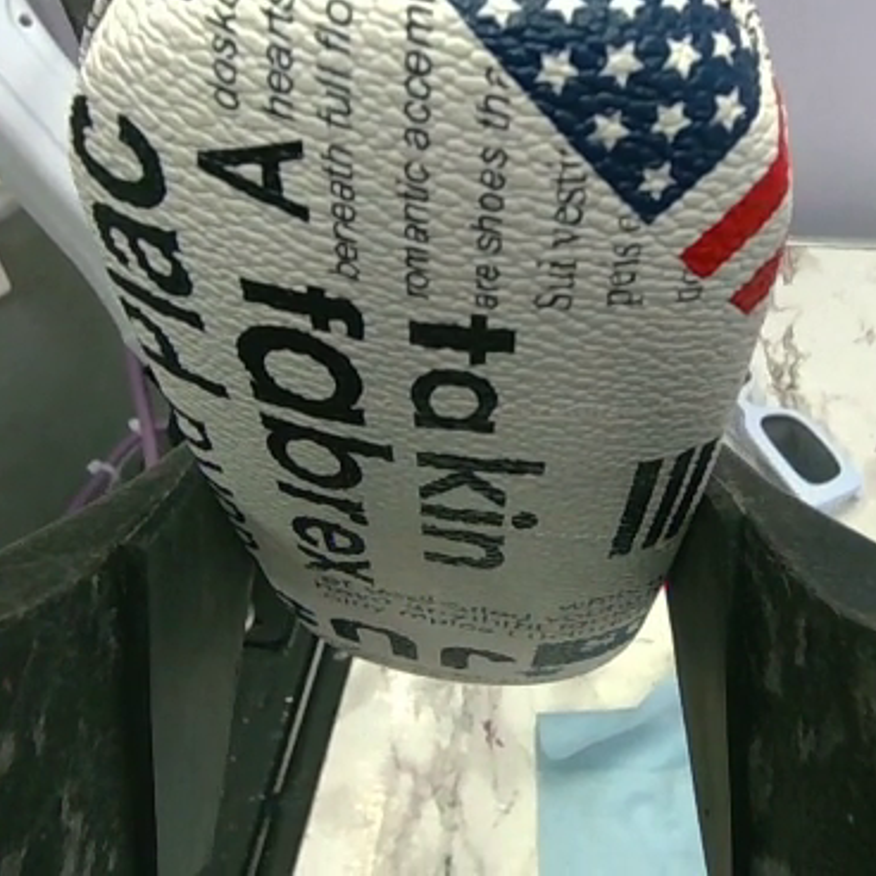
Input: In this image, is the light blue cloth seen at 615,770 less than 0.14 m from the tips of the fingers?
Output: No
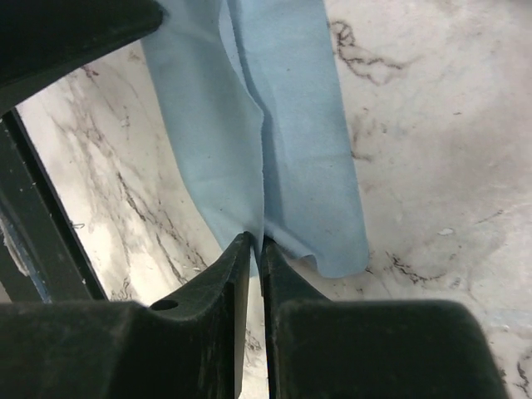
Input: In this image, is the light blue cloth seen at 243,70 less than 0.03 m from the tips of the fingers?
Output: No
